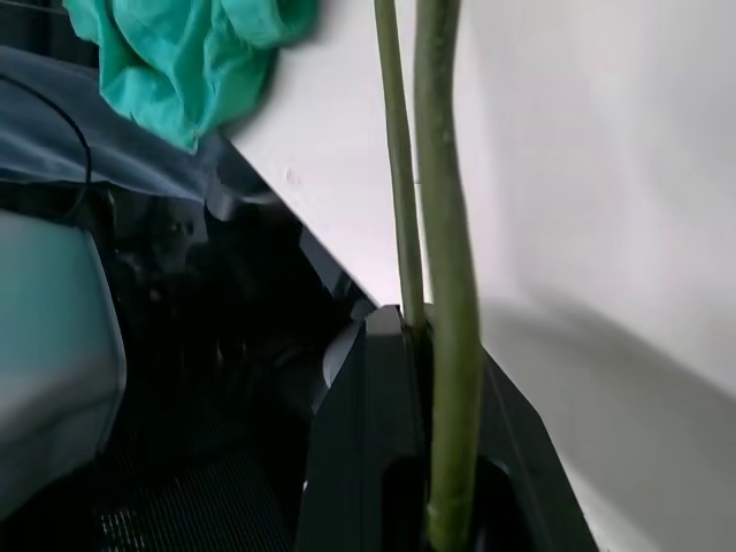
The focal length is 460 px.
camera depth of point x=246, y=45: 18.3 centimetres
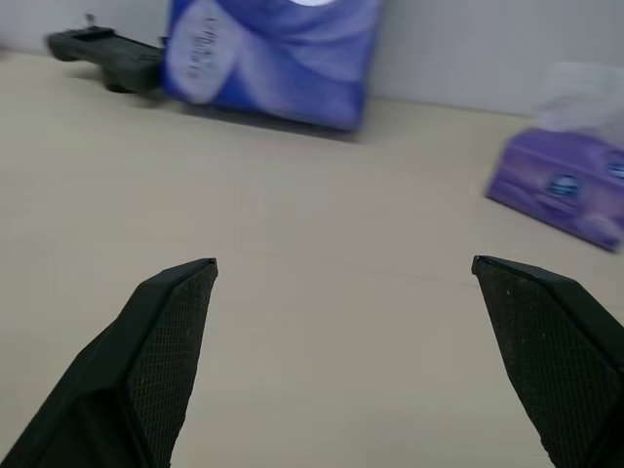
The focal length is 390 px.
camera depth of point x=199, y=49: 41.7 centimetres
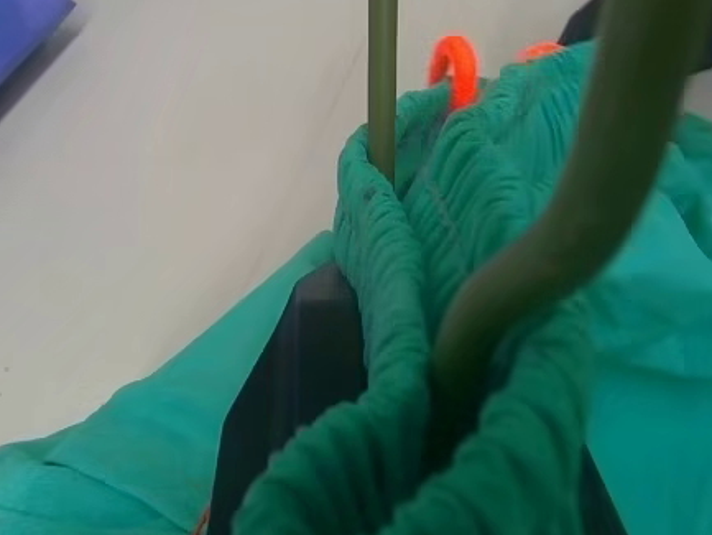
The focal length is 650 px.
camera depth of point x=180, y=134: 34.3 centimetres
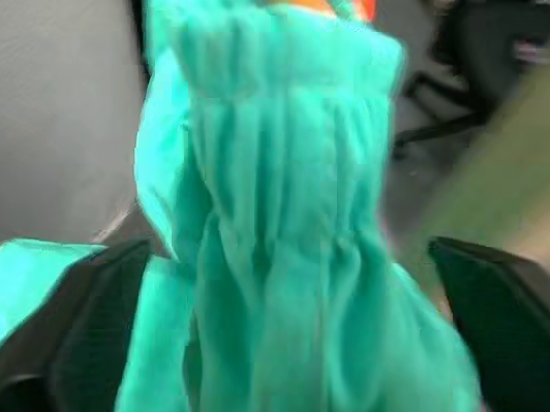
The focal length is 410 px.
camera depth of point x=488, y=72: 97.5 centimetres
